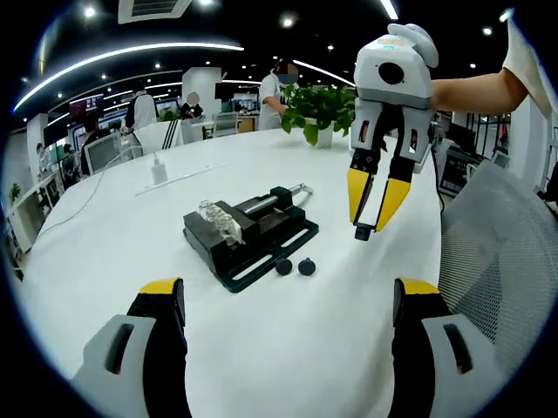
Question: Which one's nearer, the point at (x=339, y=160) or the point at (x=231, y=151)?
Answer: point at (x=339, y=160)

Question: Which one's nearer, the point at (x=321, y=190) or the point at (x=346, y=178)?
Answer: point at (x=321, y=190)

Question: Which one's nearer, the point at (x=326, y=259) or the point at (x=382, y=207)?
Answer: point at (x=382, y=207)

